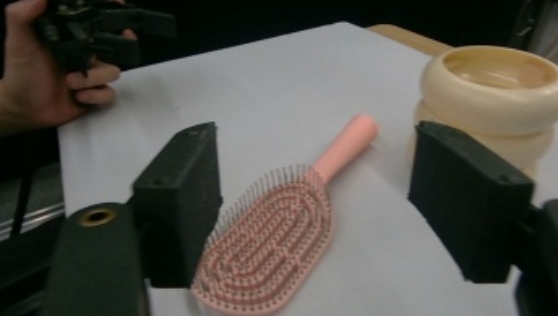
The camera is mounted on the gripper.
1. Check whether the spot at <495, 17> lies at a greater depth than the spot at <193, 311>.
yep
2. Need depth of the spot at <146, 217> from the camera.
7.5 cm
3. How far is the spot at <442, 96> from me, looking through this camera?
24.6 cm
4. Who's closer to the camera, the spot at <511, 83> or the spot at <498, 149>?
the spot at <498, 149>
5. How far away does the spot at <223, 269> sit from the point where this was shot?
23.8 cm
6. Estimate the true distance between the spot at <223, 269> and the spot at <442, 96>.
19.4 cm
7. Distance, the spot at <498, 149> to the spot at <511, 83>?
7.5 cm
